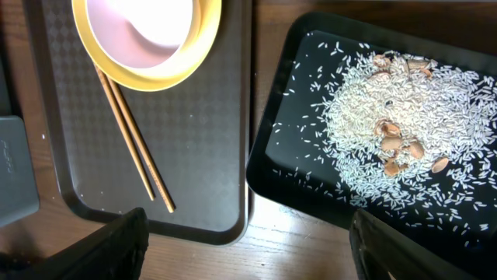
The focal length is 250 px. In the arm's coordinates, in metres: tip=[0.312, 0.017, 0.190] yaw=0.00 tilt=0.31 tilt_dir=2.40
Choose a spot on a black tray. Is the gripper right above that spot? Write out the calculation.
Black tray: at (278, 148)
Going straight down, the gripper lands at: (288, 132)
Offset right in the image ≈ -0.011 m
Offset up in the image ≈ -0.019 m
Image right, in the arm's axes = (cos(yaw), sin(yaw)) = (cos(0.00), sin(0.00)) = (1.000, 0.000)
Image up, in the arm's axes = (-sin(yaw), cos(yaw)) = (0.000, 1.000)
Move = offset right × image right + offset up × image up = -0.011 × (1.000, 0.000) + (-0.019) × (0.000, 1.000) = (-0.011, -0.019) m
New position = tip + move = (0.312, 0.017) + (-0.011, -0.019) = (0.301, -0.002) m
Distance to move = √((-0.011)² + (-0.019)²) = 0.022 m
Lined up (within 0.02 m)? 0.022 ≥ 0.02, so no
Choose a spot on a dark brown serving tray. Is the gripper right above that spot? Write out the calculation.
Dark brown serving tray: at (190, 116)
Going straight down, the gripper lands at: (288, 132)
Offset right in the image ≈ -0.120 m
Offset up in the image ≈ 0.015 m
Image right, in the arm's axes = (cos(yaw), sin(yaw)) = (cos(0.00), sin(0.00)) = (1.000, 0.000)
Image up, in the arm's axes = (-sin(yaw), cos(yaw)) = (0.000, 1.000)
Move = offset right × image right + offset up × image up = -0.120 × (1.000, 0.000) + 0.015 × (0.000, 1.000) = (-0.120, 0.015) m
New position = tip + move = (0.312, 0.017) + (-0.120, 0.015) = (0.192, 0.032) m
Distance to move = √((-0.120)² + 0.015²) = 0.121 m
Lined up (within 0.02 m)? 0.121 ≥ 0.02, so no
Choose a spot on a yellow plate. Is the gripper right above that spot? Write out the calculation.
Yellow plate: at (144, 84)
Going straight down, the gripper lands at: (288, 132)
Offset right in the image ≈ -0.172 m
Offset up in the image ≈ 0.053 m
Image right, in the arm's axes = (cos(yaw), sin(yaw)) = (cos(0.00), sin(0.00)) = (1.000, 0.000)
Image up, in the arm's axes = (-sin(yaw), cos(yaw)) = (0.000, 1.000)
Move = offset right × image right + offset up × image up = -0.172 × (1.000, 0.000) + 0.053 × (0.000, 1.000) = (-0.172, 0.053) m
New position = tip + move = (0.312, 0.017) + (-0.172, 0.053) = (0.140, 0.070) m
Distance to move = √((-0.172)² + 0.053²) = 0.180 m
Lined up (within 0.02 m)? 0.180 ≥ 0.02, so no
